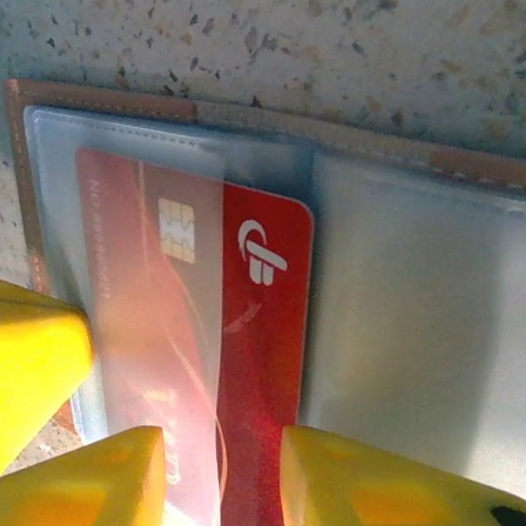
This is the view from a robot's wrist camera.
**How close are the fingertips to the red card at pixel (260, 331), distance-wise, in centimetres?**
2.2 centimetres

